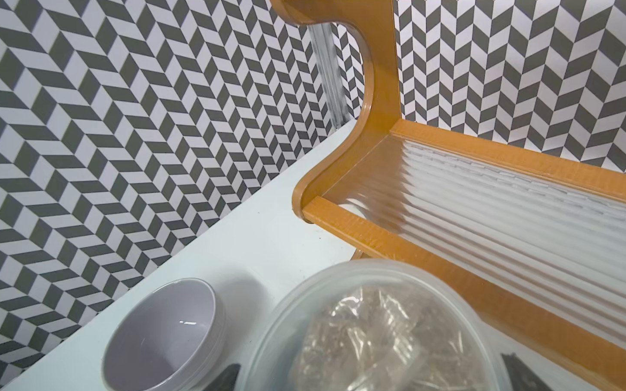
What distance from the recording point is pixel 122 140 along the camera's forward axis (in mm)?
461

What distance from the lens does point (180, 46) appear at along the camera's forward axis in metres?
0.463

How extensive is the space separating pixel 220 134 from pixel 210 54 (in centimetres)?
12.2

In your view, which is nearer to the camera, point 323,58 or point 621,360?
point 621,360

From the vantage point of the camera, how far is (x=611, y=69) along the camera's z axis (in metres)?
0.285

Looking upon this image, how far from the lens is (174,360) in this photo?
35.4 centimetres

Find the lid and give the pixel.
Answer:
[375,360]

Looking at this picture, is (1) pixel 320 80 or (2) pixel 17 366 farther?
(1) pixel 320 80

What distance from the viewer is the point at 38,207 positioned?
431 millimetres

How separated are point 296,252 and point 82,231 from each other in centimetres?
31.4

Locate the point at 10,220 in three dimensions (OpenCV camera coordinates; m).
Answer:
(-0.378, 0.031, 0.420)

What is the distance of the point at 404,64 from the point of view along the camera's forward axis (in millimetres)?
483

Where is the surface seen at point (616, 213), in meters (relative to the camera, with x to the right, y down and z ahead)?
(0.232, 0.012, 0.191)

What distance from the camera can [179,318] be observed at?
0.373 metres

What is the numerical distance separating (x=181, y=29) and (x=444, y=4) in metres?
0.377

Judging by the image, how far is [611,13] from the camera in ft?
0.869

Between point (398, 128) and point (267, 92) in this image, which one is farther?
point (267, 92)

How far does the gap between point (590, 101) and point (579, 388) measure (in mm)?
303
